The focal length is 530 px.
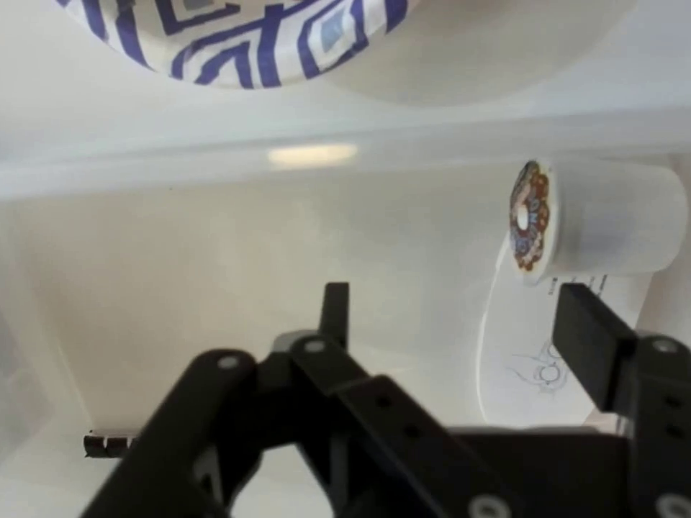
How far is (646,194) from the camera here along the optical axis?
0.553 ft

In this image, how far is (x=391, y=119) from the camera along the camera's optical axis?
22.0 cm

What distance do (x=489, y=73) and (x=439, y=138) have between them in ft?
0.10

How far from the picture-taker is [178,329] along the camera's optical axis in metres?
0.27

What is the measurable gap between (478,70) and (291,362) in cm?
14.8

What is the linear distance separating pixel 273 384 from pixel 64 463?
0.26 meters

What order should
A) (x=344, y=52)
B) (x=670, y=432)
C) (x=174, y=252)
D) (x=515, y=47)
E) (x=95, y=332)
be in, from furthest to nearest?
1. (x=95, y=332)
2. (x=174, y=252)
3. (x=515, y=47)
4. (x=344, y=52)
5. (x=670, y=432)

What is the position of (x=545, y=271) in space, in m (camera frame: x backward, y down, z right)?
(-0.174, 0.004, 0.066)

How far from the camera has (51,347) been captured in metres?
0.28

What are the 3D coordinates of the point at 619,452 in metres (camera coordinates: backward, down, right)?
(-0.089, 0.033, 0.047)

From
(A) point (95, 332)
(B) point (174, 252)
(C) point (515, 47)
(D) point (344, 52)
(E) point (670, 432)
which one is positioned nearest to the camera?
(E) point (670, 432)

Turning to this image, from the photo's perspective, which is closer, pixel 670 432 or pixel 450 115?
pixel 670 432

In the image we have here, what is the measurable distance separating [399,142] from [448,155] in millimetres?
21

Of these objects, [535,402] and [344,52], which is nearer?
[344,52]

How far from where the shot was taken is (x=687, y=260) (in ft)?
0.75

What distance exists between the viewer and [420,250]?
0.786 ft

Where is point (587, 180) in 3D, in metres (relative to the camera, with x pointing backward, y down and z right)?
(-0.166, -0.025, 0.077)

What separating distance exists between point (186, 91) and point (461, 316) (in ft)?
0.52

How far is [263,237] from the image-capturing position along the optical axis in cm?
24.6

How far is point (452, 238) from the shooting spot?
0.24 m

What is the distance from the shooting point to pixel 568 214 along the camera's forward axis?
0.542 ft

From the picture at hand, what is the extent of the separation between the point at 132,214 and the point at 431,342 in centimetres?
15.4

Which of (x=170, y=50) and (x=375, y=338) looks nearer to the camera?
(x=170, y=50)
